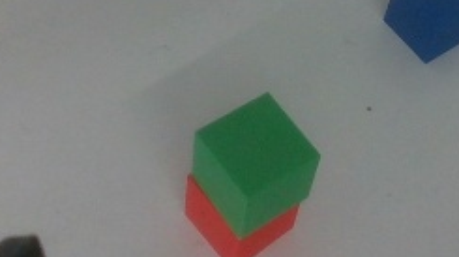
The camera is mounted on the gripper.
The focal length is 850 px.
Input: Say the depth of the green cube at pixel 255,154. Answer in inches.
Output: Roughly 17.6 inches
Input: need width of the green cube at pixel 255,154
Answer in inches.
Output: Roughly 2.5 inches
